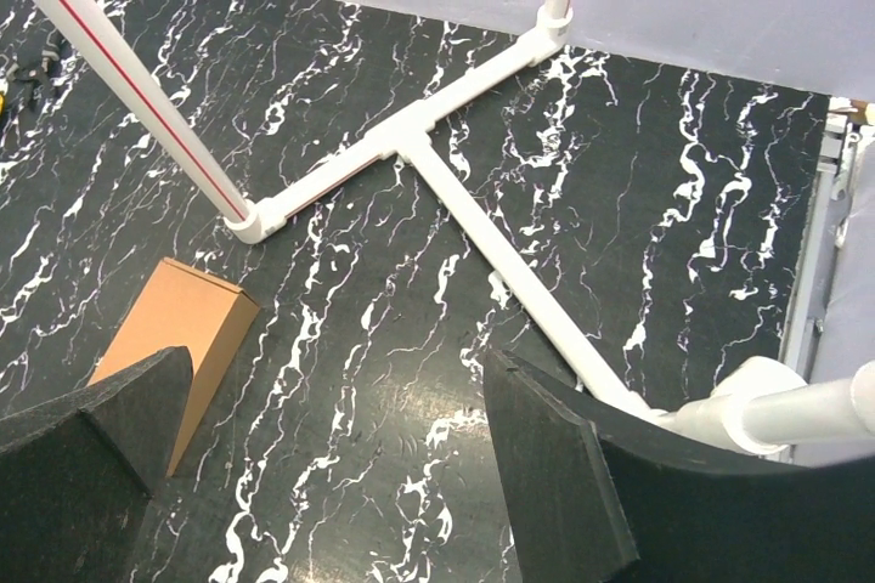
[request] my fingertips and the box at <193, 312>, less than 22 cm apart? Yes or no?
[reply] no
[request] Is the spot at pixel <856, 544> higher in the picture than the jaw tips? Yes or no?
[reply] no
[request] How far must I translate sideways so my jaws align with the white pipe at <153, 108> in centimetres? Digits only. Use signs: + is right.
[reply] -12.5
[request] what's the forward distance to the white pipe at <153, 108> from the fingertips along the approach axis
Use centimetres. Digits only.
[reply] 23.4
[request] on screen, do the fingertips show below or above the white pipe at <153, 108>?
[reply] below
